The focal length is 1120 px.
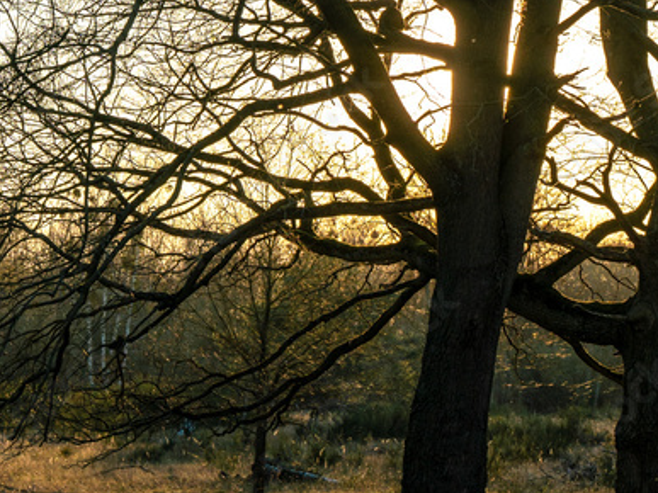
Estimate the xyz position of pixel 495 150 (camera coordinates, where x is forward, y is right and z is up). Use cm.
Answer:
(884, 133, 77)

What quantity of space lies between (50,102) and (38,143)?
0.30m

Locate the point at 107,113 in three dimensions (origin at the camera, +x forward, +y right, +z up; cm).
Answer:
(842, -162, 99)

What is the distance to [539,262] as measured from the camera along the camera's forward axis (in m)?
11.9

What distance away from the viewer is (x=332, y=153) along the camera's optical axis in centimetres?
990

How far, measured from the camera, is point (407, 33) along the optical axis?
8.86 metres

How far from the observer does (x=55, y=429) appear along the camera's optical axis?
594 inches

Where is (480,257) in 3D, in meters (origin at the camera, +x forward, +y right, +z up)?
(8.78, 1.20, -0.09)

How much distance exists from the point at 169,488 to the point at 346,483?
3.06 m

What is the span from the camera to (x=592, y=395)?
33.5m

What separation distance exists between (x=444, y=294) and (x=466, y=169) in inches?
39.5

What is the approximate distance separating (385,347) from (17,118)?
49.6 feet

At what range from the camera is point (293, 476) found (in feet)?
68.4

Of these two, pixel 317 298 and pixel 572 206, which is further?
pixel 317 298

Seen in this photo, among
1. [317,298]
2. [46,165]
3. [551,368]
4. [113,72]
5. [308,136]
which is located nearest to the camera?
[113,72]

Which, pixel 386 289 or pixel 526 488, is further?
pixel 526 488

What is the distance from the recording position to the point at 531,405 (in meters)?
38.6

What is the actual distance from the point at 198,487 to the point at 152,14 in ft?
48.0

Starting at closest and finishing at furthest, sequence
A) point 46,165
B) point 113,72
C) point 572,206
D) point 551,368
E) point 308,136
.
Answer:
point 113,72 → point 46,165 → point 308,136 → point 572,206 → point 551,368

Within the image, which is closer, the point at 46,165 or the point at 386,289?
the point at 46,165

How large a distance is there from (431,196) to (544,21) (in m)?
1.70

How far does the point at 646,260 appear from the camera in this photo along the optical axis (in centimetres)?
1057

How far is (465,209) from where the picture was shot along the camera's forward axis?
877cm
